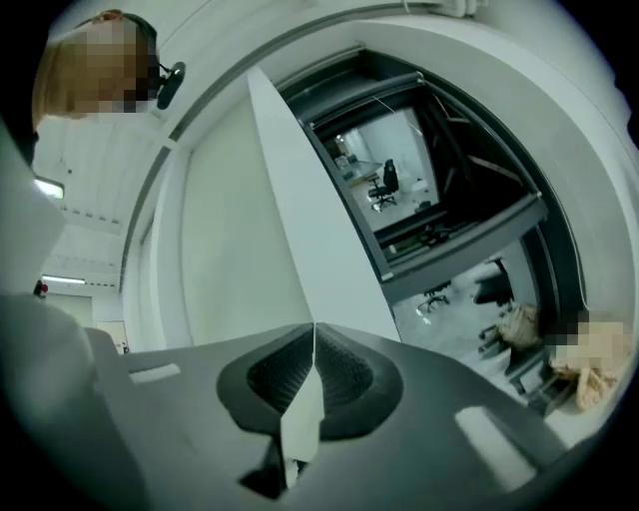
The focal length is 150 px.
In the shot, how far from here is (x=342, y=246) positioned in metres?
0.17

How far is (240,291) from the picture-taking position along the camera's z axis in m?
0.39

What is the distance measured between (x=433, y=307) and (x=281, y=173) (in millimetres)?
3282

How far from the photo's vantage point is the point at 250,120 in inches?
22.87

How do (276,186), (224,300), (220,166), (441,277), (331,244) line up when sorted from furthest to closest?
1. (220,166)
2. (224,300)
3. (441,277)
4. (276,186)
5. (331,244)

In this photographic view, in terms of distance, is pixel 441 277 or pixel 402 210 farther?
pixel 402 210

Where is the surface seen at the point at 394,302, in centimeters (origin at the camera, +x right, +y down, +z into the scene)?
(22.3, 15.2, 39.8)

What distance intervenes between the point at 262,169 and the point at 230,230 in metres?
0.23

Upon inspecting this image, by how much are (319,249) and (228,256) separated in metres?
0.39

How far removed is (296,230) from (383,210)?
372.8 centimetres

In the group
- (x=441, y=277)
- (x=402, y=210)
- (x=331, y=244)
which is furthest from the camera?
(x=402, y=210)

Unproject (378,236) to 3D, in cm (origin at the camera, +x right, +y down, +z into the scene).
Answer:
(44.9, -11.0, 107.1)

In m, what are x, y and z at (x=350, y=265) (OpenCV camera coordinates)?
(0.036, 0.017, 0.164)

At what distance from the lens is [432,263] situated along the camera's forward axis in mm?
362

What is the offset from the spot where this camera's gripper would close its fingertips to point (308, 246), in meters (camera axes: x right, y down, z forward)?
(-0.006, -0.059, 0.082)

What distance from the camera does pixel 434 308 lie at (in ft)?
7.56

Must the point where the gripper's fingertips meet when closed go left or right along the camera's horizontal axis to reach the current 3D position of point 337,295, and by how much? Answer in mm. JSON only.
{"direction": "right", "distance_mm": 29}

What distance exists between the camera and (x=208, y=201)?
1.850 feet

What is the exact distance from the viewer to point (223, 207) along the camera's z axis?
0.50m

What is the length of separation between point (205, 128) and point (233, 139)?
1.975 feet

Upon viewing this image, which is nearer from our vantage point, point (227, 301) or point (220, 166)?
point (227, 301)

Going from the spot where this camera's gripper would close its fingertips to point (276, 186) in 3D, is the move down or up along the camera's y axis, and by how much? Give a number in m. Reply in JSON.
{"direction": "up", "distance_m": 0.158}

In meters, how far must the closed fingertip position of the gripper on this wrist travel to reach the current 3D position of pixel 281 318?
0.26

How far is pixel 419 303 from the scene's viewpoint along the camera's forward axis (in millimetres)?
2499

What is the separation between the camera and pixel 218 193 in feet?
1.76

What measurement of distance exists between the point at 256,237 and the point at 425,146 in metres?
1.09

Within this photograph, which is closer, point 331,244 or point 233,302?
point 331,244
